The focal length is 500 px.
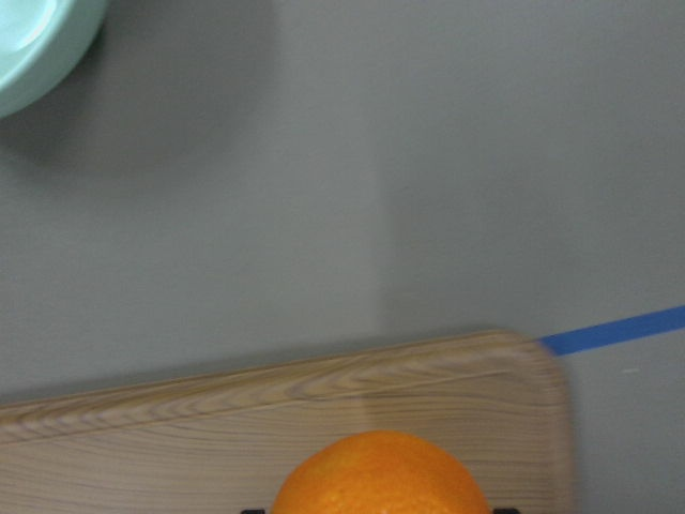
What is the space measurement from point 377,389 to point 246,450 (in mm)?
59

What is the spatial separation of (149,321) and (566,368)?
18.2cm

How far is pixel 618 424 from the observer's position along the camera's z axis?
21.9 centimetres

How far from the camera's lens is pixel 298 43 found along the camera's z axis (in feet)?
0.683

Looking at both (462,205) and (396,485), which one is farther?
(462,205)

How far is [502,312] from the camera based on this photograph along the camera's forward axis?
21.6 centimetres

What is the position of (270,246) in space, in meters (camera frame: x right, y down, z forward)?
(-0.031, -0.006, 0.214)

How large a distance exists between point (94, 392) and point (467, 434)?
6.28 inches

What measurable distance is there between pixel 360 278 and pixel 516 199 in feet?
0.246

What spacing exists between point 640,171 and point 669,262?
0.136 feet

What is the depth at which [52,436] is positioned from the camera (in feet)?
0.674

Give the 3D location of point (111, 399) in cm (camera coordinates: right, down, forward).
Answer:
(-9.7, 5.9, 20.9)

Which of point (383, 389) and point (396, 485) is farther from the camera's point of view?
point (383, 389)

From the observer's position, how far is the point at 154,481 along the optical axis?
205 mm

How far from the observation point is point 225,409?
0.674ft

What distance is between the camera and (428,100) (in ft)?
0.689

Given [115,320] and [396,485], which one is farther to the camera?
[115,320]

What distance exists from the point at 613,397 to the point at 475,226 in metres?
0.097

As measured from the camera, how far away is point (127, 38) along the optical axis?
20.8 cm

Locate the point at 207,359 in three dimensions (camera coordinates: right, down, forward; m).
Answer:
(-0.059, 0.043, 0.216)

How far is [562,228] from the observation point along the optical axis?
21.4 centimetres
